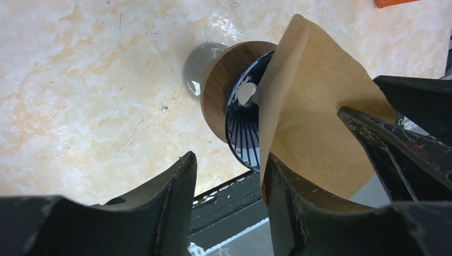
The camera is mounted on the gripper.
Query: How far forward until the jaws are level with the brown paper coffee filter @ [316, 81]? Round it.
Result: Around 3 cm.
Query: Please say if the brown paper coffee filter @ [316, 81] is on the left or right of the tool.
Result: Right.
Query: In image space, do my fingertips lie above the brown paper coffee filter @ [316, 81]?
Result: No.
